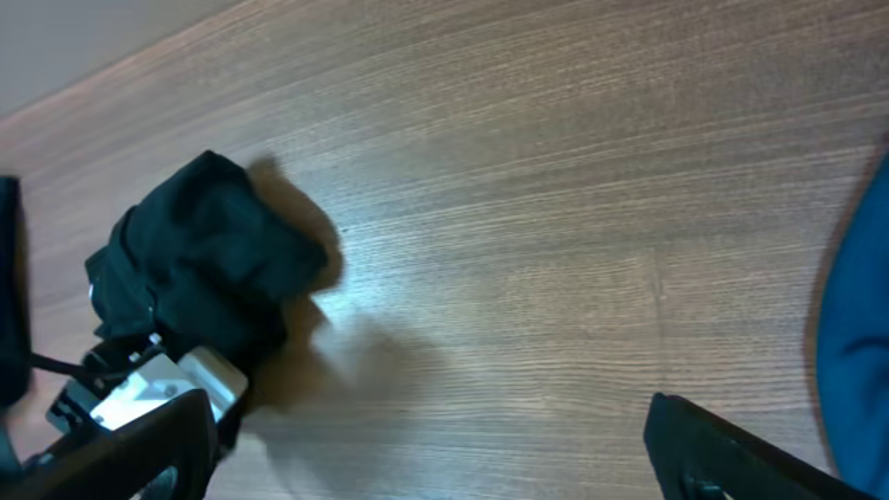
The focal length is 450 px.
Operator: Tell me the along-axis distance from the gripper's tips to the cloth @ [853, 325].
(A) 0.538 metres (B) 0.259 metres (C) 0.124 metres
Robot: C
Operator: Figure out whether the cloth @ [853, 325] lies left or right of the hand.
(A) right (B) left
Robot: A
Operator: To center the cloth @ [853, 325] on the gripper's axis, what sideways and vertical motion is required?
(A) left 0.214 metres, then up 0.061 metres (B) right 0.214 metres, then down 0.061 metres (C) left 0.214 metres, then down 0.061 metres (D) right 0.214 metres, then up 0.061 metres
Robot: B
